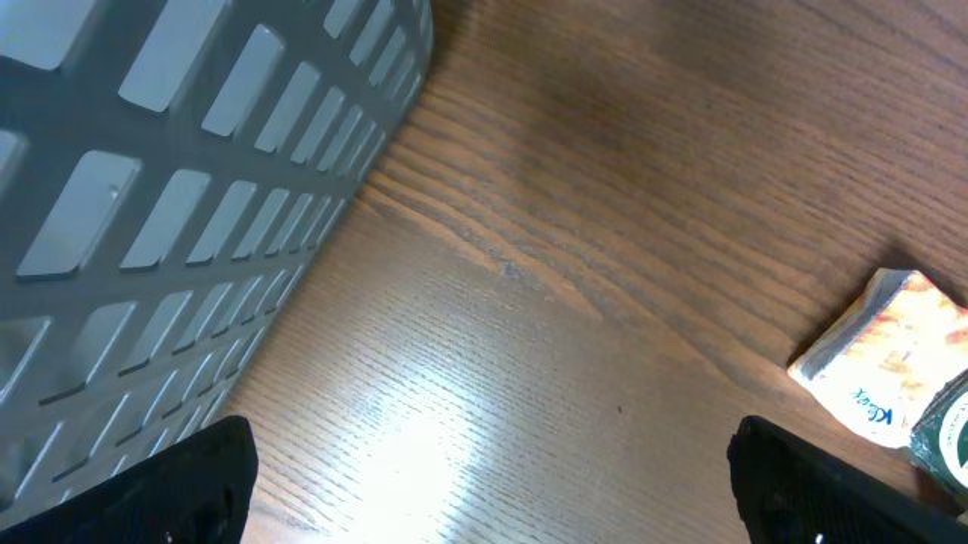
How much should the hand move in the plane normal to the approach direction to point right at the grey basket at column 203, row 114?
The gripper should go 5.9 cm left and 5.7 cm up.
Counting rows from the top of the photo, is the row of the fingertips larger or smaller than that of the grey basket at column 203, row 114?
The row number is larger for the fingertips.
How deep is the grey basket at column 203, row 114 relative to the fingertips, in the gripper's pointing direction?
3.7 cm more.
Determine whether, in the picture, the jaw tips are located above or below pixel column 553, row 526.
In the picture, the jaw tips are above pixel column 553, row 526.
